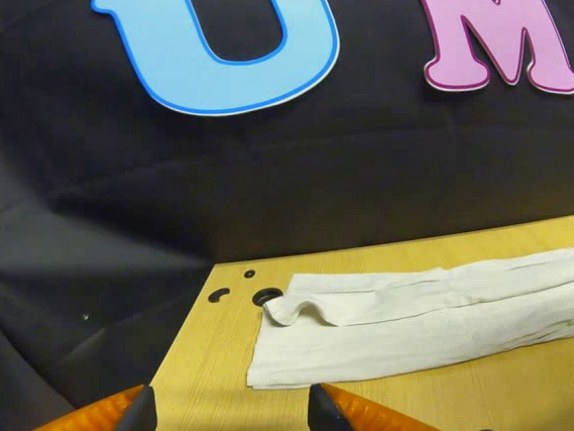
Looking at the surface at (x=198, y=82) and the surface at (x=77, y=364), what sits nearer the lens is the surface at (x=198, y=82).
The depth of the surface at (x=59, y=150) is 446 millimeters.
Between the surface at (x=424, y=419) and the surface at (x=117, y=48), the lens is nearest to the surface at (x=424, y=419).
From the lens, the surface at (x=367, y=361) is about 361 millimeters away.
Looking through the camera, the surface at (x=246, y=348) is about 421 millimeters away.
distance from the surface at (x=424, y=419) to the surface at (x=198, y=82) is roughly 544 millimeters
